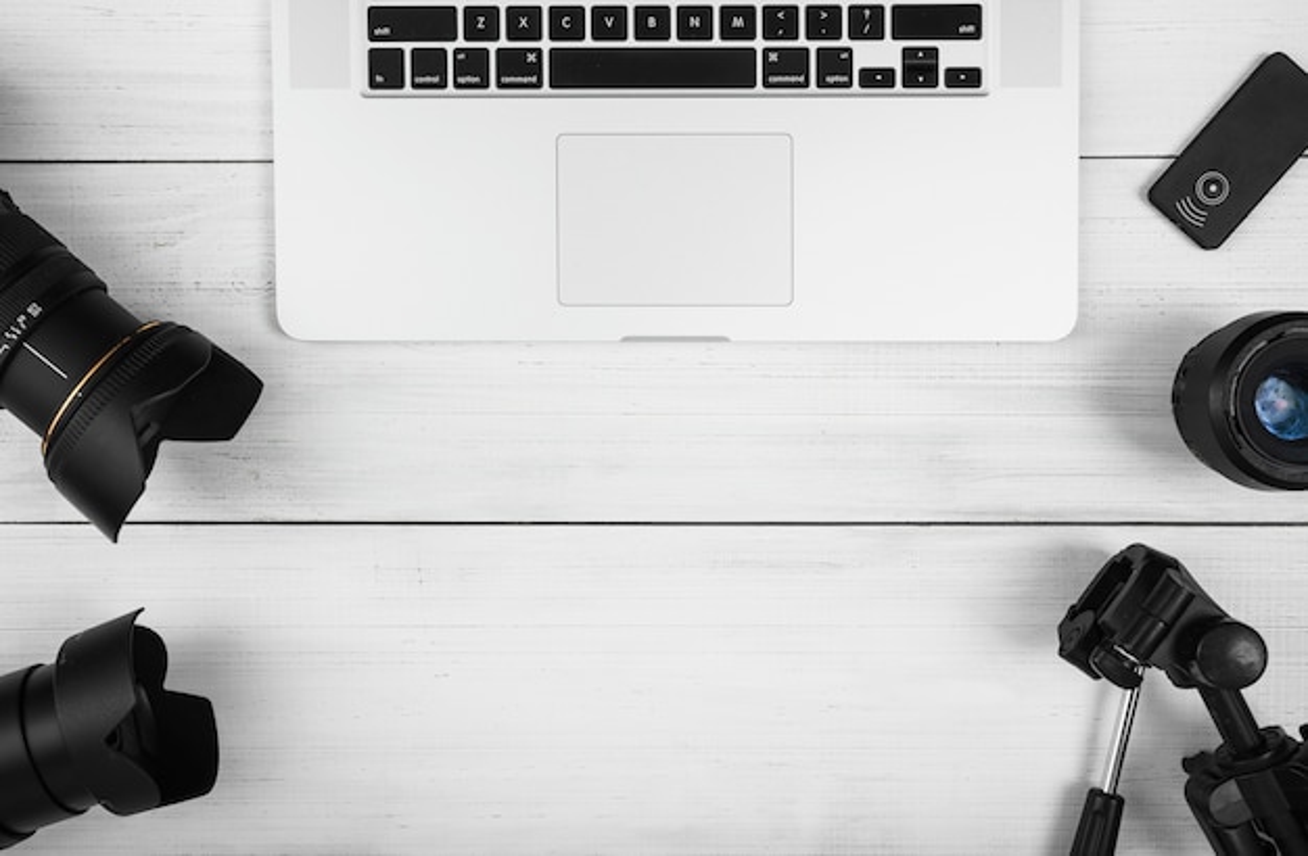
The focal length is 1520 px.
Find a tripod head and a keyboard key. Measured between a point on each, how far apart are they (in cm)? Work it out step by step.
Tripod head: pixel (1158, 627), depth ~ 65.3 cm
Keyboard key: pixel (652, 67), depth ~ 67.1 cm
Difference in the image plane ~ 32.8 cm
Depth difference = 67.1 - 65.3 = 1.8 cm
Straight-line distance = sqrt(difference in the image plane**2 + depth difference**2) = sqrt(32.8**2 + 1.8**2) = 32.8 cm
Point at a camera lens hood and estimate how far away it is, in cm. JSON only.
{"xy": [145, 420], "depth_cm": 63.8}
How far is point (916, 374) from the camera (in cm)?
70.2
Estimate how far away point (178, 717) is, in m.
0.68
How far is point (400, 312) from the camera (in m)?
0.68
